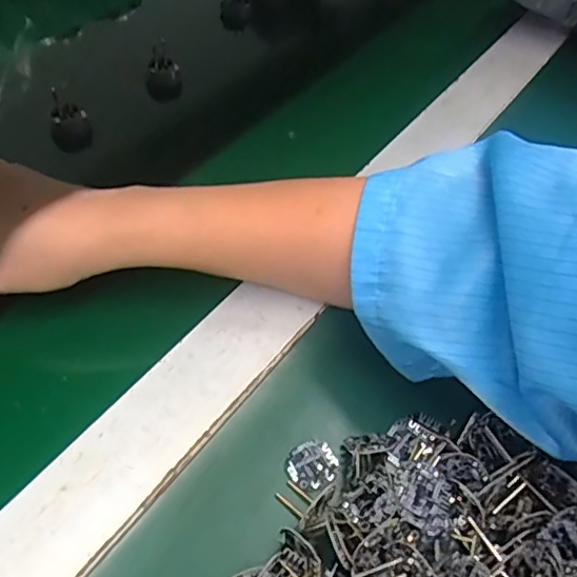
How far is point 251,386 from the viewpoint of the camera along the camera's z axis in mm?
310

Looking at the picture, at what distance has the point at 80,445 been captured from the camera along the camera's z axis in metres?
0.284

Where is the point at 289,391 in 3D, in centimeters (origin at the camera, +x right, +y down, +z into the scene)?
(0.0, 5.4, 31.0)

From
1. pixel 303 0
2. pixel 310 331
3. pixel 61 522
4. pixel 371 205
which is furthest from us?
pixel 303 0

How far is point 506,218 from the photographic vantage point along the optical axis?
0.824 feet

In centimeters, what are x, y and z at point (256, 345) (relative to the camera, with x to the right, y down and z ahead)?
(-1.8, 3.1, 32.5)

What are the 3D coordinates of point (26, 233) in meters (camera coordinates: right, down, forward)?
(-0.131, -0.028, 0.297)

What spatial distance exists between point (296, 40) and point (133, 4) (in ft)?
3.721

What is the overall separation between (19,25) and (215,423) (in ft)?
1.699

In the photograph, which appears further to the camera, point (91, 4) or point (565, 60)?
point (91, 4)

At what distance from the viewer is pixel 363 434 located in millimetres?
297

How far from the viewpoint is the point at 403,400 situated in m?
0.312

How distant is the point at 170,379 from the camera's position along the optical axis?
0.309 meters

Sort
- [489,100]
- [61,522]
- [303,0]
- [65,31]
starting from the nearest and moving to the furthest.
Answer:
[61,522] → [489,100] → [65,31] → [303,0]

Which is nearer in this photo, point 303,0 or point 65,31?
point 65,31

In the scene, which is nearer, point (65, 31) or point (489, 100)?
point (489, 100)

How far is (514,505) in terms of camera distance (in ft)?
0.878

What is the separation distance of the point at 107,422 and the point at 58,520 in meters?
0.049

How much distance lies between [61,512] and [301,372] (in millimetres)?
133

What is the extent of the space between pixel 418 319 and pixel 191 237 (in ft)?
0.401

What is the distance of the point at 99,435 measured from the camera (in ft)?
0.943

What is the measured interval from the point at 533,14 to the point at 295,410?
46.1 centimetres

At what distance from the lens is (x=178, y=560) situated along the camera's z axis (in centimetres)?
25.7
